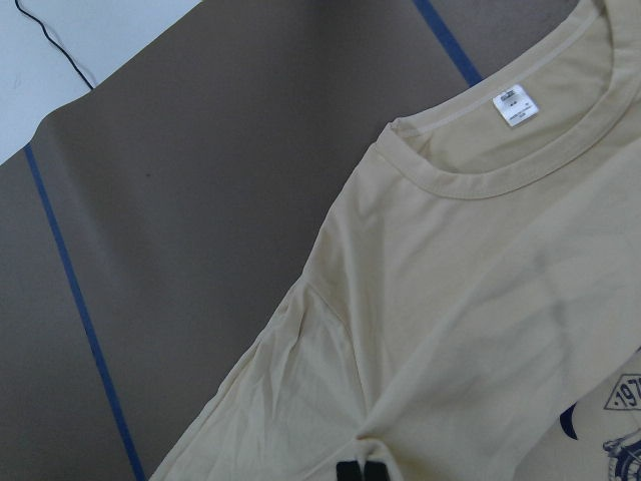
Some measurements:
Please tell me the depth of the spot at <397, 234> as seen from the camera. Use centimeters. Depth: 34 cm.
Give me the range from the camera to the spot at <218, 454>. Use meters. Looks like 0.38 m.
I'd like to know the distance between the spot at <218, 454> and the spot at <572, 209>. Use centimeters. I'd say 32 cm.
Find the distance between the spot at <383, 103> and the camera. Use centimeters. 36 cm, roughly.
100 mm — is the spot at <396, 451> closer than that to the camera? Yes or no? no
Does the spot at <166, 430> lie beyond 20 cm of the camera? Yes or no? yes
